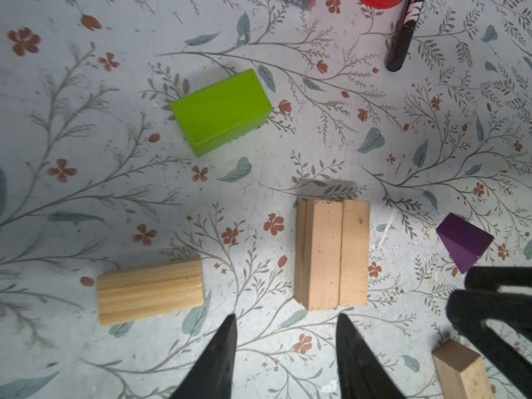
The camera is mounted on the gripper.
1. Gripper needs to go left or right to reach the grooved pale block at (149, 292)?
left
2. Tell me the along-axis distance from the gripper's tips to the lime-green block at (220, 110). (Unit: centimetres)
9.7
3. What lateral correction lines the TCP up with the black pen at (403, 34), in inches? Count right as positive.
+4.6
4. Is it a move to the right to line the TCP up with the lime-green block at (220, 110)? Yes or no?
No.
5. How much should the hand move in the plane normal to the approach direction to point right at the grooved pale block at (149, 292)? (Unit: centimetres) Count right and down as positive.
(-8.6, +2.7)
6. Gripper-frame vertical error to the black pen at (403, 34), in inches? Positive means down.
-4.9
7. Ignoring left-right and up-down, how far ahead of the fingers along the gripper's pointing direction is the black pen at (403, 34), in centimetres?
20.0
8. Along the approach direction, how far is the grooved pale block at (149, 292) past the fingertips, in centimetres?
4.4
